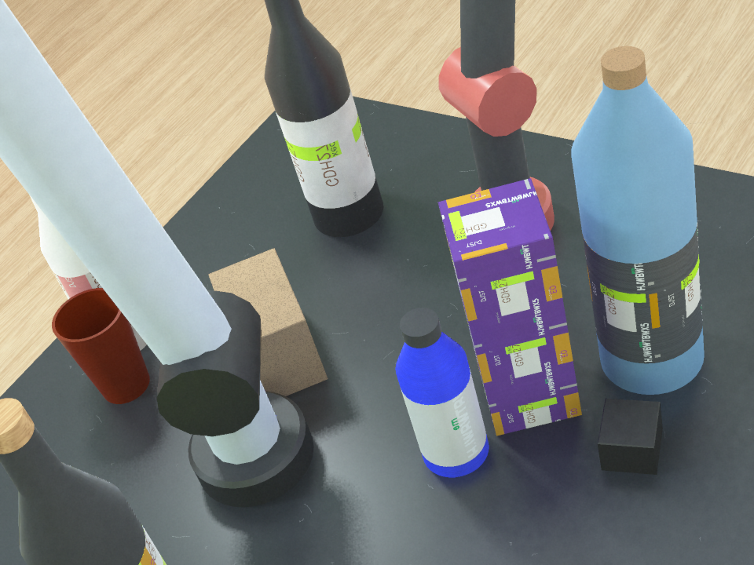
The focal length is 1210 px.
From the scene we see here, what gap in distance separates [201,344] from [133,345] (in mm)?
218

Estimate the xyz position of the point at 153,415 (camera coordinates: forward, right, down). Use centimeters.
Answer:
(113.0, -20.8, 12.4)

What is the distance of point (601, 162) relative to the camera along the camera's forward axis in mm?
867

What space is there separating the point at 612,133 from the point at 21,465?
1.497 feet

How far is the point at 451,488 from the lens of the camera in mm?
997

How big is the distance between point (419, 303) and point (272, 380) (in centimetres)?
16.5

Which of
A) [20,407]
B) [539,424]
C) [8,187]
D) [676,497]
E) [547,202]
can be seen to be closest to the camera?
[20,407]

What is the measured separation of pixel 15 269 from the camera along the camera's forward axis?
2.389 metres

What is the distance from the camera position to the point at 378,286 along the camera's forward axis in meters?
1.187

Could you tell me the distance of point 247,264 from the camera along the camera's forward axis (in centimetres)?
112.8

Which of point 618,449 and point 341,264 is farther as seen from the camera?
point 341,264

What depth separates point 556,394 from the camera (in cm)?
99.8

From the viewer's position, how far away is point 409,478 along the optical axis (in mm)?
1013

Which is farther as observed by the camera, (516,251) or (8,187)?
(8,187)

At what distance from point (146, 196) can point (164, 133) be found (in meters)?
0.208

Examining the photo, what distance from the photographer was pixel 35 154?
0.790 m

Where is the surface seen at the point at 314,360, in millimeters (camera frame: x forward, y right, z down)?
(1093, -56, 71)
